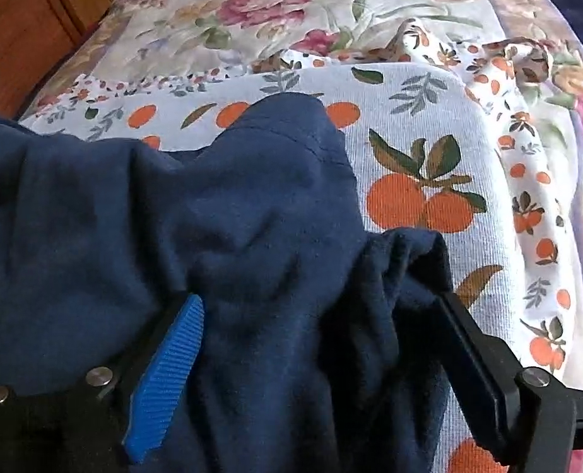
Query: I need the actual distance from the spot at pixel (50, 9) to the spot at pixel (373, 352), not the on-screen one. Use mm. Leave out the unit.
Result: 1359
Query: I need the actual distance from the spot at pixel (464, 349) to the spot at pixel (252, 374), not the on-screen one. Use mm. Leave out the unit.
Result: 58
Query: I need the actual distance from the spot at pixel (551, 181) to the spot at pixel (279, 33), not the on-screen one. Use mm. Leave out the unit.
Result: 632
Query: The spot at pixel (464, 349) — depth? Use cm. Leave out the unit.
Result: 8.7
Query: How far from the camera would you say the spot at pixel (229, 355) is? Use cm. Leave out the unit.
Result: 11.2
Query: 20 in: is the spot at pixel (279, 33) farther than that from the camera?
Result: Yes.
